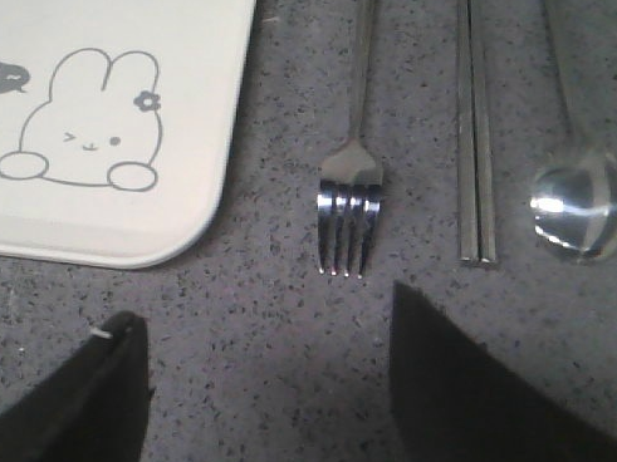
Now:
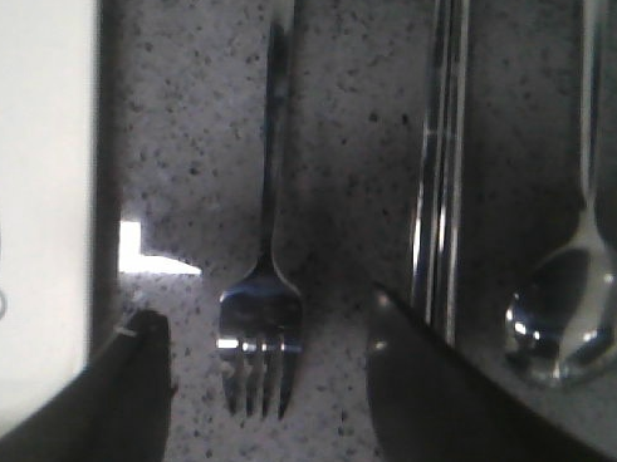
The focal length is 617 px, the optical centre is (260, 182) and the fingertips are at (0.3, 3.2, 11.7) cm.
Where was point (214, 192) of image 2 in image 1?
[313, 122]
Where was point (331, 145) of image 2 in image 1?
[395, 98]
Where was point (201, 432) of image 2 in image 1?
[295, 286]
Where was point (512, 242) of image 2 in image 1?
[529, 160]
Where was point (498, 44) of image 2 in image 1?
[501, 51]
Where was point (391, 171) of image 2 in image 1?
[438, 115]
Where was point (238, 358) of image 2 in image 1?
[330, 215]
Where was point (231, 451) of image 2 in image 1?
[319, 303]
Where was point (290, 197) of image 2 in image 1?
[368, 127]
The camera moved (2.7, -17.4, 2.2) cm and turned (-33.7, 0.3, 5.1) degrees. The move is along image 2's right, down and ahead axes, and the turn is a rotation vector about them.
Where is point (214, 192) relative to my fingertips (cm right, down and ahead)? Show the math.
Match in image 1: (313, 122)
Lens distortion: small
Corrected for the turn = (313, 122) rotated by (33.7, -0.3, -5.1) degrees = (298, -328)
Parallax in y = -328 - 192 = -520 px
Pixels from centre = -328 - 182 = -510 px
Depth = (focal length × move down - pixels from centre × move ahead) / parallax = (617 × (-17.4) - (-510) × 2.2) / (-520) = (-10735.8 - (-1122)) / (-520) = -9613.8 / (-520) = 18.5 cm
Right of the camera = (x - centre x) × depth / focal length = (214 - 260) × 18.5 / 617 = -1.4 cm
Down from the camera = (y - centre y) × depth / focal length = (192 - 182) × 18.5 / 617 = 0.3 cm
Offset = (right, down, depth) - fingertips = (-1.4, 0.3, 18.5) - (0.3, 3.2, 11.7) = (-1.7, -2.9, 6.8) cm
Is that point where the fingertips would close? no
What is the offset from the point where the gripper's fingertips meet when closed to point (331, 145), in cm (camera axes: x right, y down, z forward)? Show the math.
Match in image 1: (395, 98)
Lens distortion: small
Corrected for the turn = (395, 98) rotated by (33.7, -0.3, -5.1) degrees = (405, -380)
Parallax in y = -380 - 145 = -525 px
Pixels from centre = -380 - 182 = -562 px
Depth = (focal length × move down - pixels from centre × move ahead) / parallax = (617 × (-17.4) - (-562) × 2.2) / (-525) = (-10735.8 - (-1236.4)) / (-525) = -9499.4 / (-525) = 18.1 cm
Right of the camera = (x - centre x) × depth / focal length = (331 - 260) × 18.1 / 617 = 2.1 cm
Down from the camera = (y - centre y) × depth / focal length = (145 - 182) × 18.1 / 617 = -1.1 cm
Offset = (right, down, depth) - fingertips = (2.1, -1.1, 18.1) - (0.3, 3.2, 11.7) = (1.8, -4.3, 6.4) cm
Is that point where the fingertips would close? no
